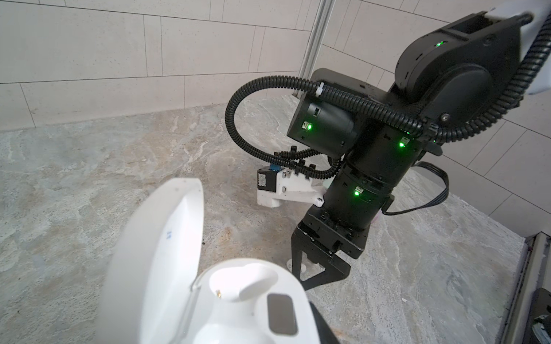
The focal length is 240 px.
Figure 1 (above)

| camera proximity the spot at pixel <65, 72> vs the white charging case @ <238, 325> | the white charging case @ <238, 325> |
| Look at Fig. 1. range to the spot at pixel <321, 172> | 30.2 centimetres |
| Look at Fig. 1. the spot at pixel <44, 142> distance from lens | 38.5 centimetres |
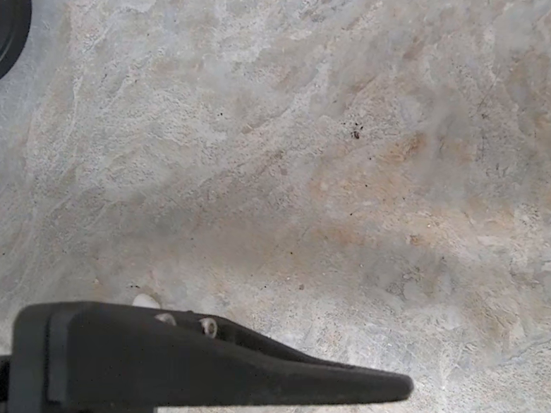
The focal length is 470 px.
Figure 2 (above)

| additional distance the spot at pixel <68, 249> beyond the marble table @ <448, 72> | 13.6 centimetres |
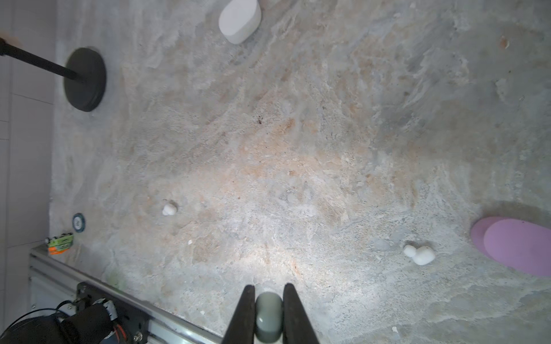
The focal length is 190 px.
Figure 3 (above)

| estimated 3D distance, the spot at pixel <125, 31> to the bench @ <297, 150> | 39.9 centimetres |
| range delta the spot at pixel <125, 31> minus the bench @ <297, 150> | 10.5 centimetres |
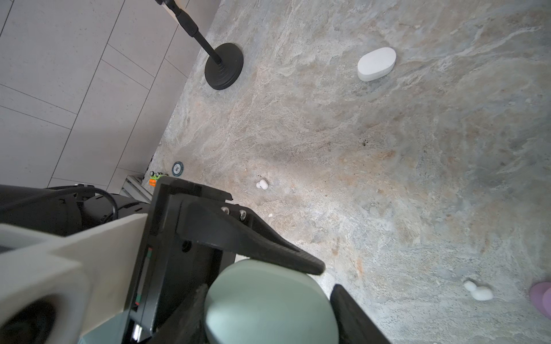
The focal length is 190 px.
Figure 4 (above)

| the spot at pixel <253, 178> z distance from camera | 43.5 centimetres |
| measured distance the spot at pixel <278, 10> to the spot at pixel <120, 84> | 45.1 centimetres |
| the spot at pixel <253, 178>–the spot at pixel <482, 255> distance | 38.2 centimetres |
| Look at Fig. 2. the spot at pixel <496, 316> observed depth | 27.3 centimetres |
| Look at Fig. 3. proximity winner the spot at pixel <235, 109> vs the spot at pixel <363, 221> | the spot at pixel <363, 221> |
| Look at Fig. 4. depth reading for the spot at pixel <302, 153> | 39.5 centimetres |
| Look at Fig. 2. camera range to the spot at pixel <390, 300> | 30.8 centimetres |
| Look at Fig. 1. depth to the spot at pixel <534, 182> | 59.7 centimetres |
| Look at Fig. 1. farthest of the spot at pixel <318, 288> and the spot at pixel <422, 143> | the spot at pixel <318, 288> |
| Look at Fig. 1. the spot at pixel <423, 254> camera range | 45.0 centimetres |
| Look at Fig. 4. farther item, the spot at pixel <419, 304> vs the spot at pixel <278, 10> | the spot at pixel <278, 10> |
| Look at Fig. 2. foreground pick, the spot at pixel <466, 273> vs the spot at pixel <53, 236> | the spot at pixel <466, 273> |
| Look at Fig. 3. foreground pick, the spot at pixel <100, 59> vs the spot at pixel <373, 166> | the spot at pixel <373, 166> |
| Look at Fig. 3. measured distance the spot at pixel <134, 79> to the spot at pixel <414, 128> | 45.6 centimetres |
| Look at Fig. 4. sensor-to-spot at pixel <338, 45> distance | 39.8 centimetres |
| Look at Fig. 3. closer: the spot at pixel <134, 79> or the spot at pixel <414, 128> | the spot at pixel <414, 128> |
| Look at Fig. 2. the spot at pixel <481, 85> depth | 30.4 centimetres |
